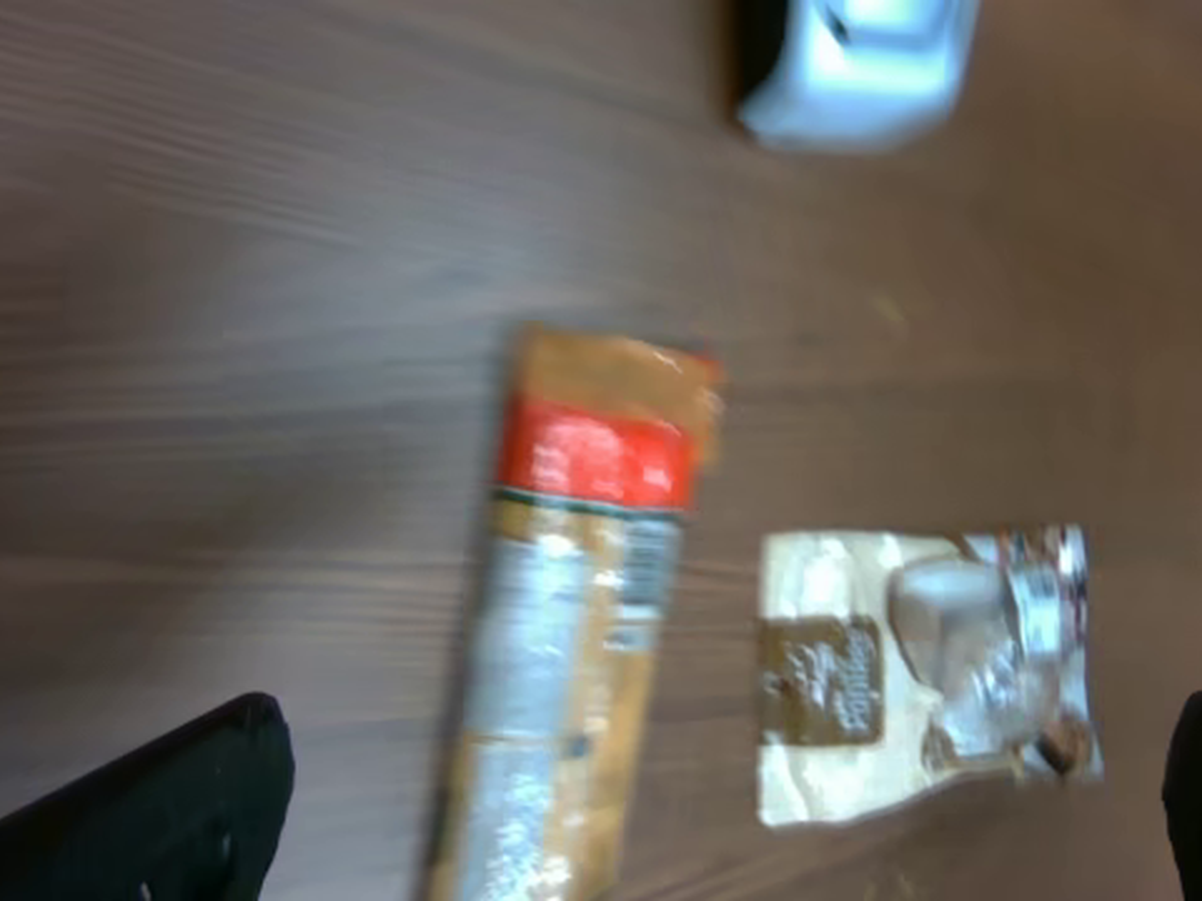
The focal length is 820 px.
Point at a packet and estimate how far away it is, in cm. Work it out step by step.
Pixel: (922, 629)
Opposite edges: (923, 537), (930, 790)
Size in the image = √((930 - 923)² + (790 - 537)²) = 253 px
True size ≈ 14.9 cm
Depth = focal length · true size / size in the image = 820 · 14.9 / 253 = 48.3 cm
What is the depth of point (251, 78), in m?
0.297
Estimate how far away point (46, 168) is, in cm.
27.2
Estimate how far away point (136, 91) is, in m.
0.281
